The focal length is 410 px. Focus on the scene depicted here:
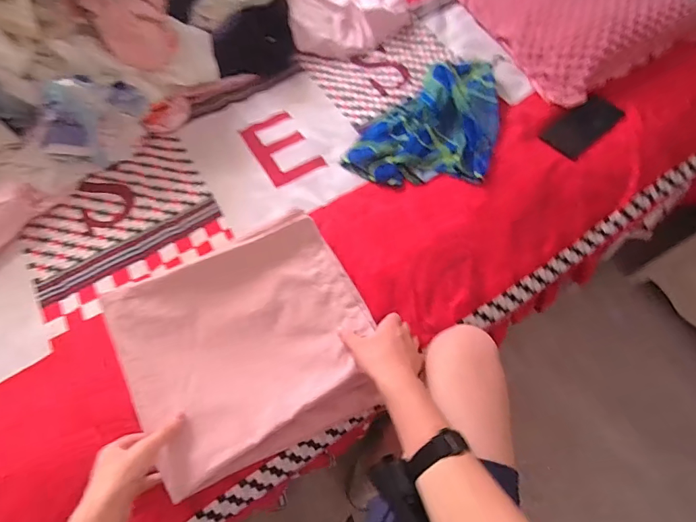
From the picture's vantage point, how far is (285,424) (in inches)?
22.03

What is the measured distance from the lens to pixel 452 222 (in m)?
0.691

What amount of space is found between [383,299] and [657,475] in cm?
82.8

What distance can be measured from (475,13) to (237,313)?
829 mm

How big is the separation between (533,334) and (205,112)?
93.3 centimetres

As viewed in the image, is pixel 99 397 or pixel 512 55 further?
pixel 512 55

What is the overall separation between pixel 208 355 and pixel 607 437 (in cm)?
96.0

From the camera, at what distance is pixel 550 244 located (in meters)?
0.705

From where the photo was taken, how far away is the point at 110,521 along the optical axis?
401mm

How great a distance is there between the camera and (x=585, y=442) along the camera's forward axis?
3.265 feet

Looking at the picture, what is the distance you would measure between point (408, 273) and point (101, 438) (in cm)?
48.8

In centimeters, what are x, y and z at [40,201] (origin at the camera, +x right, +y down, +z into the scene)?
(-51.1, -9.9, 68.4)

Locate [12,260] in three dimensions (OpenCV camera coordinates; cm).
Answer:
(-52.7, -0.1, 64.7)

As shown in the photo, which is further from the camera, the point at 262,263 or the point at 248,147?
the point at 248,147

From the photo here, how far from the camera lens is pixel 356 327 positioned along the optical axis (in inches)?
23.99

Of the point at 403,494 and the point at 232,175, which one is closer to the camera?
the point at 403,494

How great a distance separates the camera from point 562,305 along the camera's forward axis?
1.057 m

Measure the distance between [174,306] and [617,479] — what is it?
3.384ft

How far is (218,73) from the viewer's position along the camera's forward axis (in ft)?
2.664

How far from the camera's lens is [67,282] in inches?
24.88

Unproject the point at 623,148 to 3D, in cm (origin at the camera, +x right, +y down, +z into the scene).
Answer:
(50.0, -20.5, 74.8)

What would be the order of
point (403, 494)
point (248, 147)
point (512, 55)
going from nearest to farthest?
point (403, 494), point (248, 147), point (512, 55)

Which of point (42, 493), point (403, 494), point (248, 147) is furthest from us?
point (248, 147)
